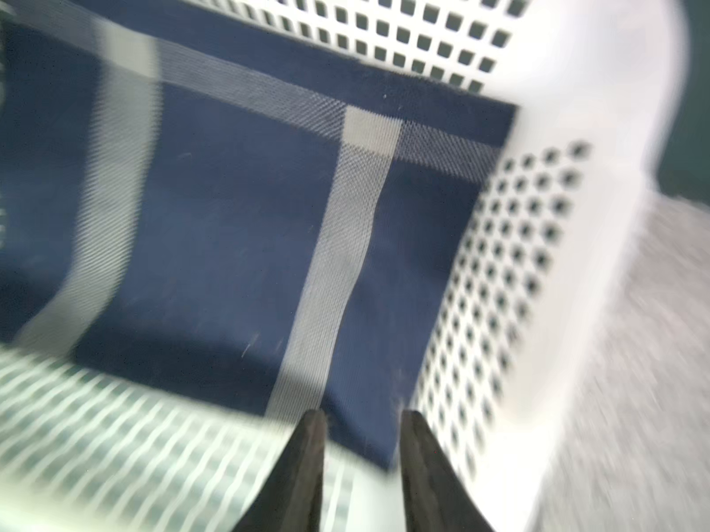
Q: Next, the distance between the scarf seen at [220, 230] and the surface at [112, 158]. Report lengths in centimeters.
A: 7.9
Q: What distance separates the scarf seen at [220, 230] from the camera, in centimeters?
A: 18.6
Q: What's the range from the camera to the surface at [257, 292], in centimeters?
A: 18.7
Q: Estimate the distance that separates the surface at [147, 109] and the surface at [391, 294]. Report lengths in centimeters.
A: 18.0
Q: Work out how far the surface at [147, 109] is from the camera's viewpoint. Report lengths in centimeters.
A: 17.7
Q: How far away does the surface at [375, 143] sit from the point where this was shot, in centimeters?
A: 17.3
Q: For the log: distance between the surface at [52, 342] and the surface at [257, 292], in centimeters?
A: 12.9
